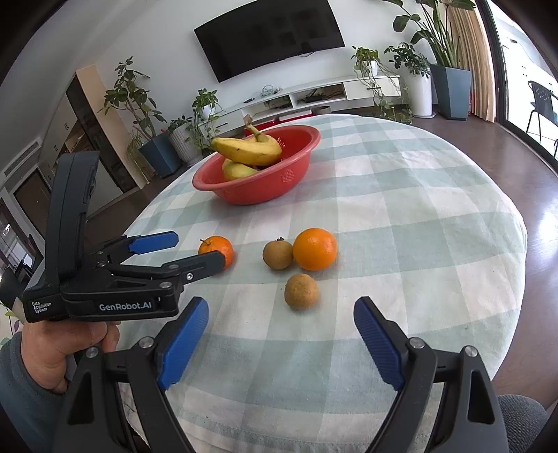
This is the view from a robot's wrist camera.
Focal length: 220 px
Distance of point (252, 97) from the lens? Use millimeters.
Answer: 1896 mm.
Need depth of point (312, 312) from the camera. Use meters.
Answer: 0.158 m.
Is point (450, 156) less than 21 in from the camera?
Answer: Yes.
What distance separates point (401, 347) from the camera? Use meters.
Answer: 0.065 m.
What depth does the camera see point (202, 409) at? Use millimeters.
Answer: 117 mm.
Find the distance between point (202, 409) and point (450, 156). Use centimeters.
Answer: 42.9 cm.
